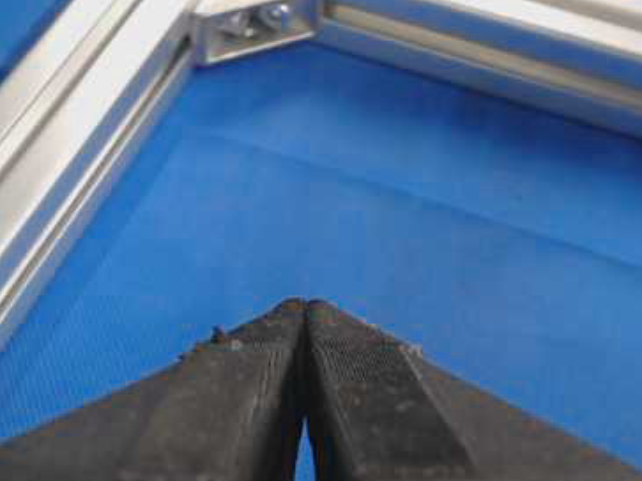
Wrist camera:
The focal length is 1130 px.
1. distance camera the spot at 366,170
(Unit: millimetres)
297
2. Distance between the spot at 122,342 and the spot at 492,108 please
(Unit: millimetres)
126
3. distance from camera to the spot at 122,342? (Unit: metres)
0.255
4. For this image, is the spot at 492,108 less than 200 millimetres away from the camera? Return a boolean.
false
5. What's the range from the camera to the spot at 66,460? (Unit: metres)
0.080
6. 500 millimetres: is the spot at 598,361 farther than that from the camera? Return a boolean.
false
